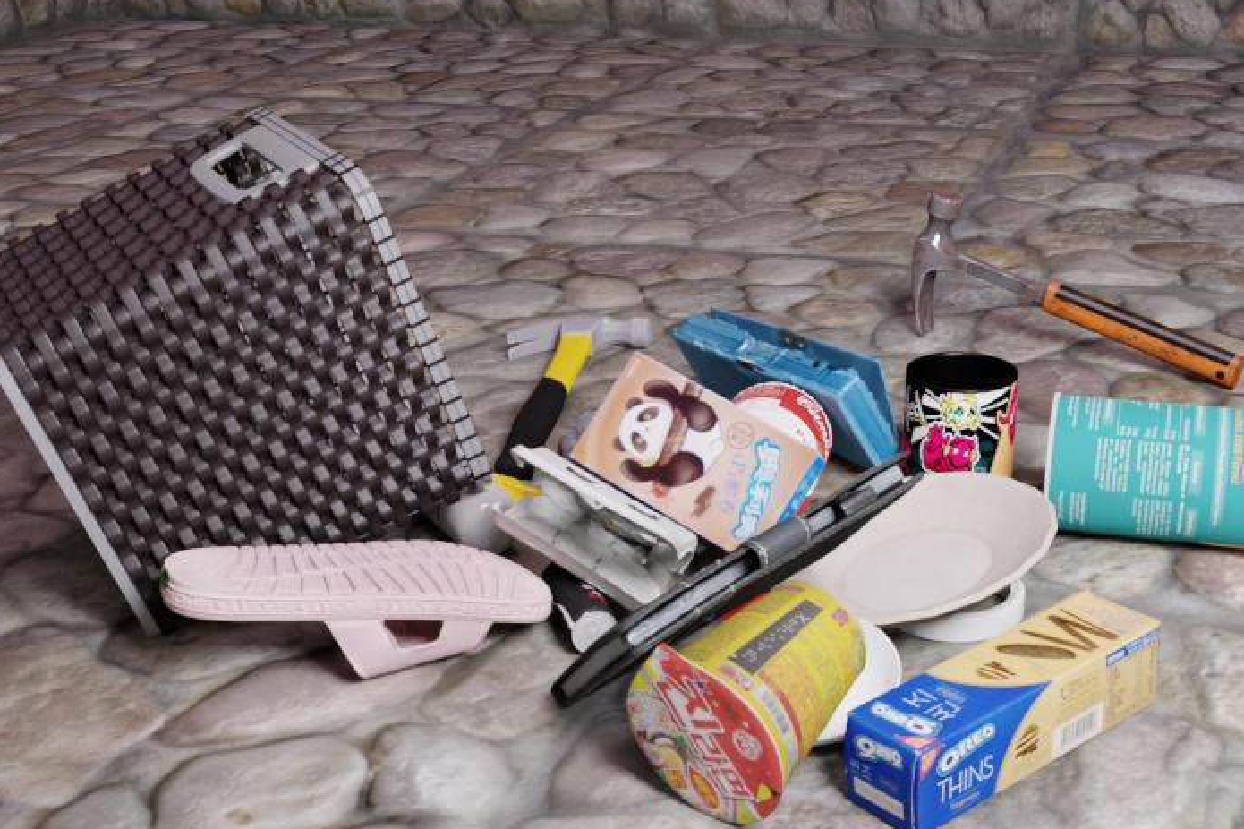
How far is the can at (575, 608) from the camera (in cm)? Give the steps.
Edge pixels: (549, 565), (592, 645)
Actual size across the view ~ 5.8 cm
Size in the image = sqrt((592 - 549)**2 + (645 - 565)**2) = 91 px
Focal length ~ 1640 px
Depth = focal length * actual size / size in the image = 1640 * 5.8 / 91 = 104.5 cm
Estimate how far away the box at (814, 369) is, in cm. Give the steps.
Edge pixels: (671, 330), (899, 449)
Actual size across the view ~ 20.6 cm
Size in the image = sqrt((899 - 671)**2 + (449 - 330)**2) = 257 px
Depth = focal length * actual size / size in the image = 1640 * 20.6 / 257 = 131.5 cm
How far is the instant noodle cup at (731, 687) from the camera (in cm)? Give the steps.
Edge pixels: (815, 587), (683, 800)
Actual size across the view ~ 13.5 cm
Size in the image = sqrt((815 - 683)**2 + (800 - 587)**2) = 251 px
Depth = focal length * actual size / size in the image = 1640 * 13.5 / 251 = 88.2 cm
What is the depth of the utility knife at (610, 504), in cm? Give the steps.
Edge pixels: (494, 475), (696, 545)
Actual size across the view ~ 15.7 cm
Size in the image = sqrt((696 - 494)**2 + (545 - 475)**2) = 214 px
Depth = focal length * actual size / size in the image = 1640 * 15.7 / 214 = 120.3 cm
